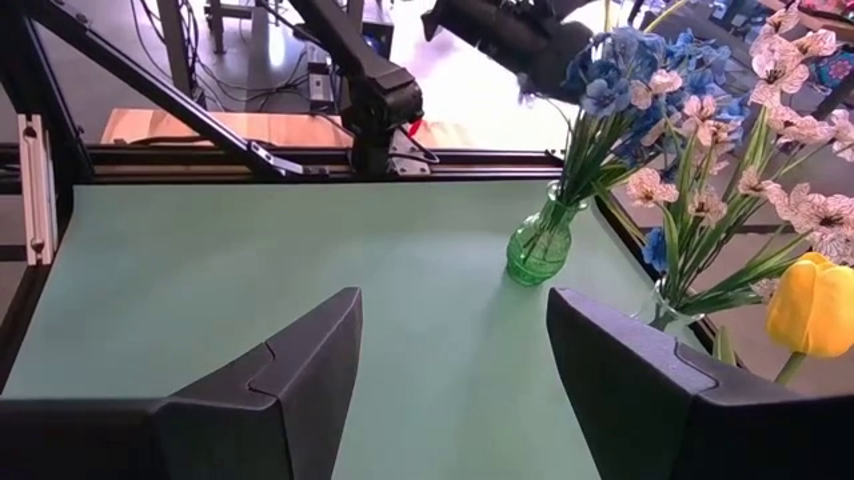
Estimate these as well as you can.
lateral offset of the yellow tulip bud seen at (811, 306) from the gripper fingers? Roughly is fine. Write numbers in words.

Right by one hundred fifty-three millimetres

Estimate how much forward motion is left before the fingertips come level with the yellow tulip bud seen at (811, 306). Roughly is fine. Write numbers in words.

Sixty-four millimetres

